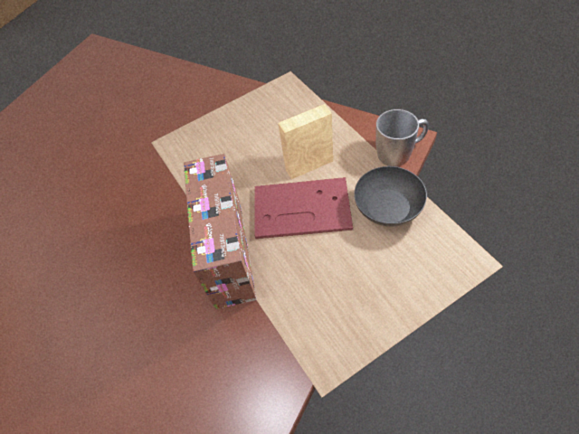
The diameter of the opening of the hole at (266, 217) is 0.6in.
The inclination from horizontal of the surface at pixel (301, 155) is 90 deg.
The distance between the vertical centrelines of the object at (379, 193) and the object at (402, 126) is 5.2in.
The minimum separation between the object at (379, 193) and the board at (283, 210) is 0.8in.
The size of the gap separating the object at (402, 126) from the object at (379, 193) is 1.2in.
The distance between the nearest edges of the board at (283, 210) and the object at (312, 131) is 0.5in.
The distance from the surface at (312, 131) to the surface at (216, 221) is 10.1in.
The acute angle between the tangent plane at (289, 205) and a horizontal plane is 0 deg.
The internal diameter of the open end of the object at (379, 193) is 4.9in.
